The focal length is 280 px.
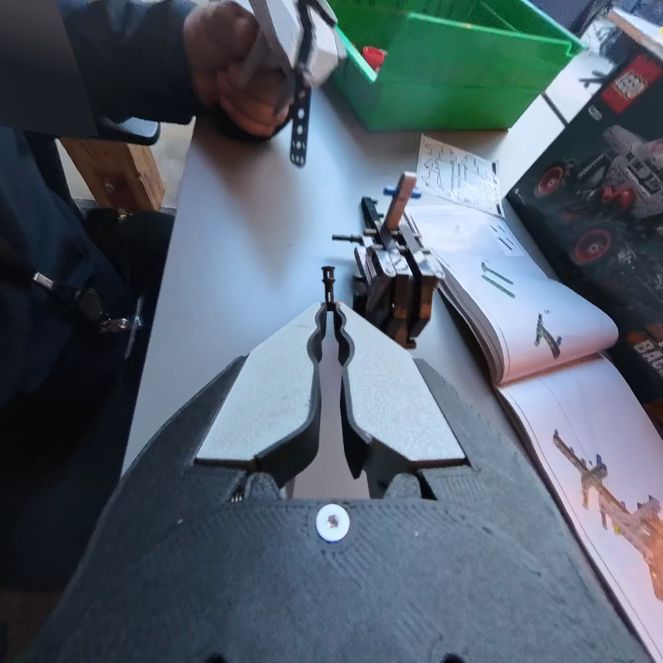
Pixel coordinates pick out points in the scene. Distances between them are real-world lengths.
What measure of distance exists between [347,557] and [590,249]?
347mm

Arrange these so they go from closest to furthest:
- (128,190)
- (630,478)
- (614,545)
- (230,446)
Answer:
(230,446), (614,545), (630,478), (128,190)

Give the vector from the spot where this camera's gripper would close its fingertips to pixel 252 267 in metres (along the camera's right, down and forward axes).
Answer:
(-0.060, -0.035, 0.061)

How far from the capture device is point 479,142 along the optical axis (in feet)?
1.286

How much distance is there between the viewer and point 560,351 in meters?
0.216

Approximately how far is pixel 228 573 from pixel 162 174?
1604 mm

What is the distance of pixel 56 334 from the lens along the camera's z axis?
0.243m

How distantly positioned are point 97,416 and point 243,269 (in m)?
0.225

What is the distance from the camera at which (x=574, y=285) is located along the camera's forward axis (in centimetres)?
28.0

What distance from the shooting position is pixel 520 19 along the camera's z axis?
0.389 metres

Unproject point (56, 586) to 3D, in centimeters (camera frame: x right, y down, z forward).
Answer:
(-25.1, 23.3, 25.4)

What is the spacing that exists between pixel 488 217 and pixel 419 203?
8.5cm

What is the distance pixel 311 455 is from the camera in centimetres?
7.5

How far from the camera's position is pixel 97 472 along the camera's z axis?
25.8 cm

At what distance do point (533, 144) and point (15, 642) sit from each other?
33.73 inches

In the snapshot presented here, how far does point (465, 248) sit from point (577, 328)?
11.5 cm

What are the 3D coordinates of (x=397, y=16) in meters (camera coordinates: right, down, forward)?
(0.095, -0.458, 0.403)

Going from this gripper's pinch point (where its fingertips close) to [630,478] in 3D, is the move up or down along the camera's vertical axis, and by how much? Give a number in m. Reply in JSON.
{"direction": "down", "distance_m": 0.121}

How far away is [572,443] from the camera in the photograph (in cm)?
20.2

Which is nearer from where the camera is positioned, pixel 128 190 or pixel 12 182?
pixel 12 182

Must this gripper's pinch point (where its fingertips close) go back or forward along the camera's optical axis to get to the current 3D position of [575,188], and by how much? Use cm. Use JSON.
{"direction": "forward", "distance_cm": 11.9}

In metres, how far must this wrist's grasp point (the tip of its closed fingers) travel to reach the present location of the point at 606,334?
0.242

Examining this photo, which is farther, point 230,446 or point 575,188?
point 575,188

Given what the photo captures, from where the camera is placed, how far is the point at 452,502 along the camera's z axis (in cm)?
5.6

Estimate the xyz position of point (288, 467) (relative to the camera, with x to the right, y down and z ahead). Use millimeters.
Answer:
(-11, 34, 70)

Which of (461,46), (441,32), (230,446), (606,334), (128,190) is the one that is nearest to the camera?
(230,446)

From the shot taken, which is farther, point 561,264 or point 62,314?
point 561,264
